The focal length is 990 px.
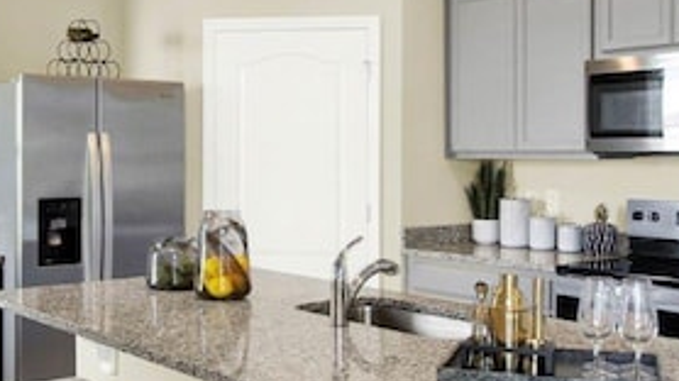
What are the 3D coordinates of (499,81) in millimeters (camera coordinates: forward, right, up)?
(4977, 786, 536)

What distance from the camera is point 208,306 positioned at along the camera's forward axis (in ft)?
9.26

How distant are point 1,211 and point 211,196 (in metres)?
1.09

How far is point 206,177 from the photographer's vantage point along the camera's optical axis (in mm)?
5196

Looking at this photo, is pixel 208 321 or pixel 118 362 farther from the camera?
pixel 118 362

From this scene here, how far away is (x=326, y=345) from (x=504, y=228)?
2.90 metres

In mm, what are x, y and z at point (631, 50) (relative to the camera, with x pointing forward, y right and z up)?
(4417, 1264, 609)

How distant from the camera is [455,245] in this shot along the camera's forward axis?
5.15m

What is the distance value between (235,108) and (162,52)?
56cm

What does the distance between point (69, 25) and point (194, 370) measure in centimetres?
376

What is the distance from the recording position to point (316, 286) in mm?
3294

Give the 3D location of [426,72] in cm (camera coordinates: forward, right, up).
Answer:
(512, 44, 60)

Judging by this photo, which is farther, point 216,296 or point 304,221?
point 304,221

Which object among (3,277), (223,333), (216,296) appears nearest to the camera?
(223,333)

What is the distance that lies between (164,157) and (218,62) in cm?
62

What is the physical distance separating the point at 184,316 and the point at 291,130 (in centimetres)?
255

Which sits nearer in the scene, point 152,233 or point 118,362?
point 118,362

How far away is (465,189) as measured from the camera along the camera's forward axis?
17.5 ft

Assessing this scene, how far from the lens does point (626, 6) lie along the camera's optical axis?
14.5 feet

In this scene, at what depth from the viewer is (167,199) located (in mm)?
4880

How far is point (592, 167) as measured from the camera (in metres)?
4.94

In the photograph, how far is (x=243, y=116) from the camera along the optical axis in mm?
5136

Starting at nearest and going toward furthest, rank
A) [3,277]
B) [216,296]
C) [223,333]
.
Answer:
1. [223,333]
2. [216,296]
3. [3,277]
